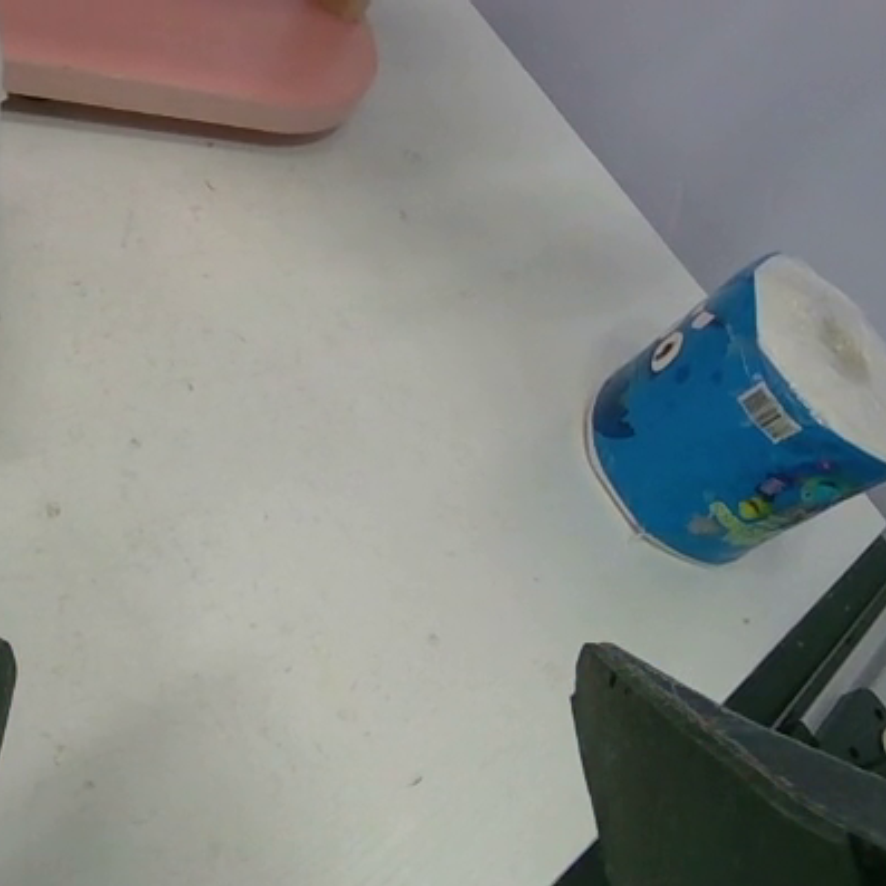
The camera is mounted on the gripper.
### If we cropped this photo down to only its right half, would the roll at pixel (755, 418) still be in it?
yes

### If the roll were dragged vertically to the bottom of the photo, would the bottom-left quarter contain it?
no

